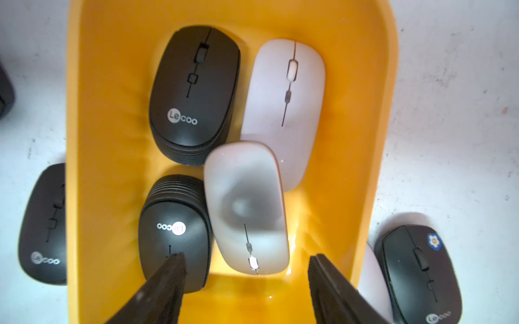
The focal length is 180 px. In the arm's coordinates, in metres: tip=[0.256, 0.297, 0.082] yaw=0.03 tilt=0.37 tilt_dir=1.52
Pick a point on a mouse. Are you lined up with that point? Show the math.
Mouse: pixel (246, 210)
Going straight down, the gripper lands at: (251, 230)
Gap right in the image: about -0.004 m
Gap up in the image: about 0.014 m
Image right, in the arm's axes = (cos(yaw), sin(yaw)) = (cos(0.03), sin(0.03)) = (1.000, 0.030)
Image up, in the arm's axes = (-sin(yaw), cos(yaw)) = (-0.030, 1.000)
Move = gap right * image right + gap up * image up = -0.004 * (1.000, 0.030) + 0.014 * (-0.030, 1.000) = (-0.004, 0.014) m
Target = tip + move = (0.256, 0.297) + (-0.004, 0.014) = (0.252, 0.311) m
Length of the move = sqrt((-0.004)^2 + 0.014^2) = 0.015 m
Lined up (within 0.02 m)? 0.015 < 0.02, so yes
